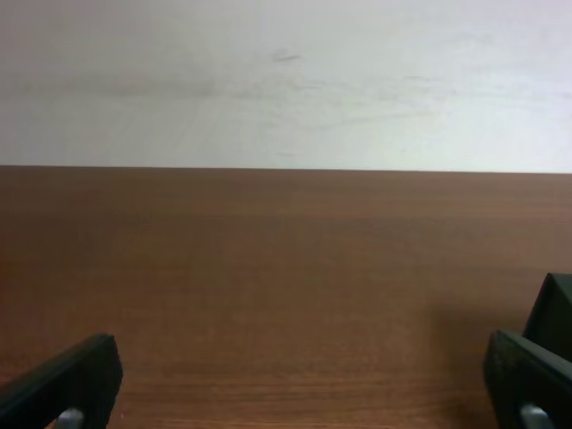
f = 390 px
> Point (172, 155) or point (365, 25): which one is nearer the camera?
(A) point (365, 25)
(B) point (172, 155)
A
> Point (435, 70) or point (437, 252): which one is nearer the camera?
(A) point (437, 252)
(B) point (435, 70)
A
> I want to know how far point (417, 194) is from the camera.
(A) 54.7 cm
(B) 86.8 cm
A
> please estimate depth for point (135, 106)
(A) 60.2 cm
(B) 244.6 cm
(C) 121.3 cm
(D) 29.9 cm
A
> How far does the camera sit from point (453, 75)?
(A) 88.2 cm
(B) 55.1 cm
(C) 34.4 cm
B
